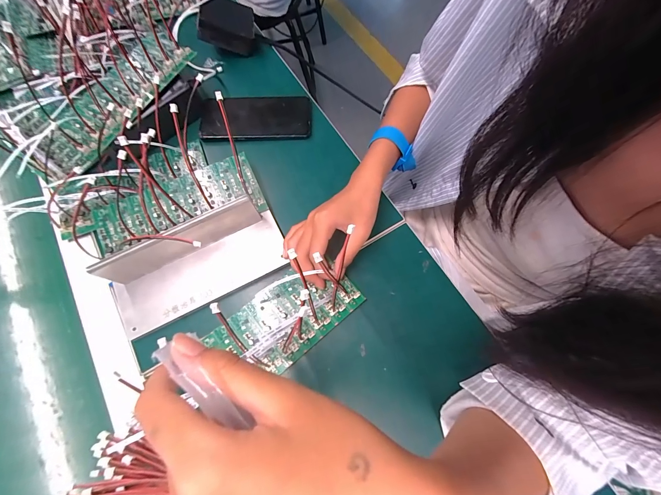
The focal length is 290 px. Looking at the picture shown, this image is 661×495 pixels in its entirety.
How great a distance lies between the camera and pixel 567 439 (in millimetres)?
199

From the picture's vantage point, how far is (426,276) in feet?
1.116

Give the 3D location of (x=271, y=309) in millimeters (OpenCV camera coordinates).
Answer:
(-67, 71, 329)

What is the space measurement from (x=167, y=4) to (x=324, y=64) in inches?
43.94

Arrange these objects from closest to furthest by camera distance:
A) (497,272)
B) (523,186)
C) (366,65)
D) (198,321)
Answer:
(523,186) → (198,321) → (497,272) → (366,65)

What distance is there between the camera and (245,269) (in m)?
0.343

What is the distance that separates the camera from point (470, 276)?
1.325ft

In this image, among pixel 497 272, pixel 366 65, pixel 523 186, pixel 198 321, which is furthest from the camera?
pixel 366 65

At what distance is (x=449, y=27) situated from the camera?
0.897 ft

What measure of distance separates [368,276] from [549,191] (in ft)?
0.618

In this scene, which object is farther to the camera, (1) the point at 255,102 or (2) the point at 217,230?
(1) the point at 255,102

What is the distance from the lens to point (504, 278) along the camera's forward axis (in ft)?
1.242

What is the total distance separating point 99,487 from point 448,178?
44.9 centimetres

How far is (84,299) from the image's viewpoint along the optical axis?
0.354 meters

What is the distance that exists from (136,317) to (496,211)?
38.7 centimetres

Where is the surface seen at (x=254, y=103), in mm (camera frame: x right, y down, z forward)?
(-110, -208, 418)

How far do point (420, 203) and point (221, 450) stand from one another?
38.2 cm

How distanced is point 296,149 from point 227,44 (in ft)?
0.668

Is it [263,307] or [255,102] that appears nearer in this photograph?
[263,307]

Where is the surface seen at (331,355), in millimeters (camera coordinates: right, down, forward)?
(1, 118, 314)

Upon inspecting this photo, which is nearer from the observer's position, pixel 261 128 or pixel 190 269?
pixel 190 269

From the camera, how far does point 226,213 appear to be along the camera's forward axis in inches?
12.27

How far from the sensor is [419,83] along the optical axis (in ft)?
1.170
